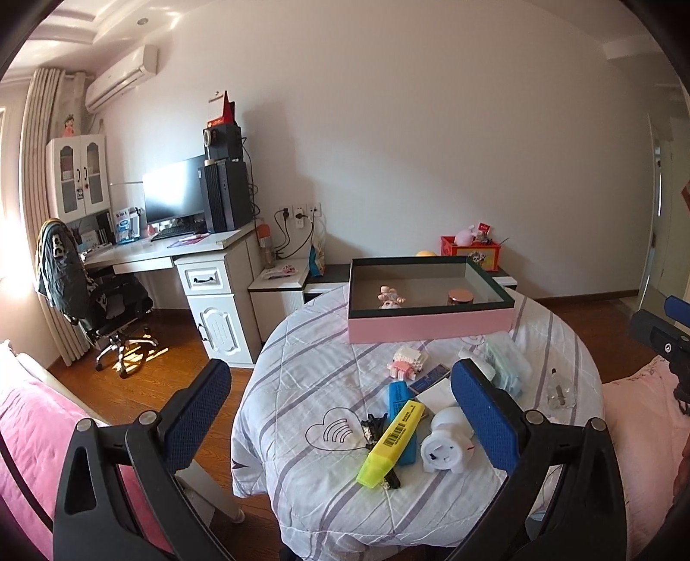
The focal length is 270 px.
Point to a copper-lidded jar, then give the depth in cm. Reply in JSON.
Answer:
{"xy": [459, 297], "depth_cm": 40.6}

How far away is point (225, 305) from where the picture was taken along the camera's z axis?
4.004 ft

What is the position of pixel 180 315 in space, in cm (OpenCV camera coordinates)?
(-134.2, 26.4, 195.8)

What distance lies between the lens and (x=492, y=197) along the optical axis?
4.712ft

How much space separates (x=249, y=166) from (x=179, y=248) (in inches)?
26.99

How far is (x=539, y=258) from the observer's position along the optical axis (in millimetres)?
1553

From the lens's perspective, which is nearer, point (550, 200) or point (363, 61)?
point (363, 61)

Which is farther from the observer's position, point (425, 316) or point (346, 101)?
point (346, 101)

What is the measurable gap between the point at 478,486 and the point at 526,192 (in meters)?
1.856

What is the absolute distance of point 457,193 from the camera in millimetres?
1450

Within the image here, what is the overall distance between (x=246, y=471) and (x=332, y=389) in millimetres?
199

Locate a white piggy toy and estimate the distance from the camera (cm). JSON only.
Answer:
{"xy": [444, 445], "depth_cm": 18.7}

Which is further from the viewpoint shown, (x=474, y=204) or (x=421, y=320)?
(x=474, y=204)

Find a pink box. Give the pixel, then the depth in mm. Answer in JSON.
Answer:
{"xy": [431, 326], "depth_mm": 392}

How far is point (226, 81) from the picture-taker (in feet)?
4.065

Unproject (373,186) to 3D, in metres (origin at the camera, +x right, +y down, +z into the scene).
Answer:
(0.202, -0.571, 1.480)

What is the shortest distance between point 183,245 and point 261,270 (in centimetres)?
49.6

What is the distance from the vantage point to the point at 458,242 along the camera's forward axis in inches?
56.18

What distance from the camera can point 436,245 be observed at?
1.586 m

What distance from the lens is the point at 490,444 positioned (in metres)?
0.066

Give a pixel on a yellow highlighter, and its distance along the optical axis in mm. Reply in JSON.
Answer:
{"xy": [390, 445], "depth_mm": 208}
